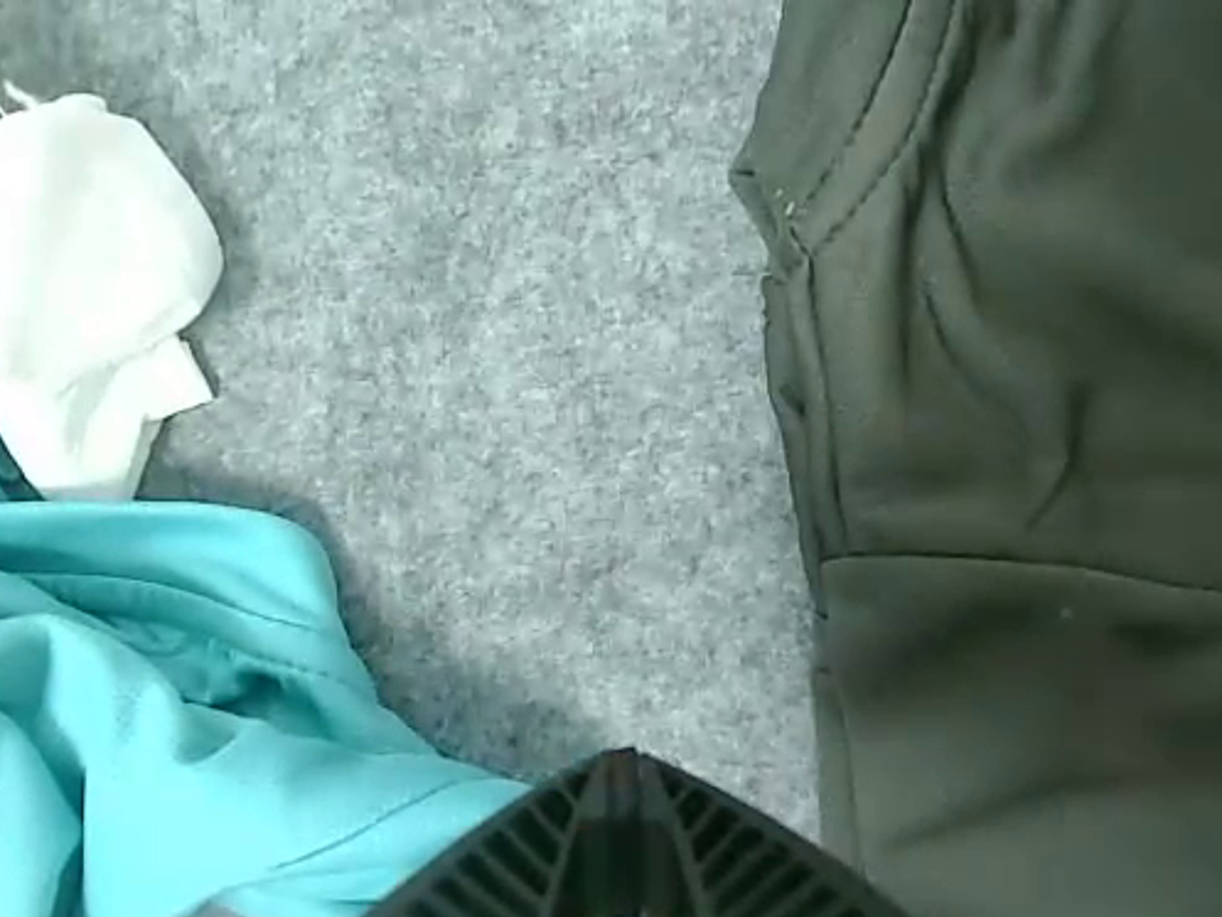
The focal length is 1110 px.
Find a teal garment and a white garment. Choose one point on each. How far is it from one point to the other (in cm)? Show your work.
Teal garment: pixel (97, 714), depth ≈ 17.2 cm
White garment: pixel (60, 274), depth ≈ 18.6 cm
Gap across the image ≈ 7.3 cm
Depth gap = 18.6 - 17.2 = 1.4 cm
Total distance = √(gap across the image² + depth gap²) = √(7.3² + 1.4²) = 7.4 cm
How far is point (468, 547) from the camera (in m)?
0.20
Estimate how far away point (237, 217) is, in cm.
20.8
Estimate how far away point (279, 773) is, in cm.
16.6
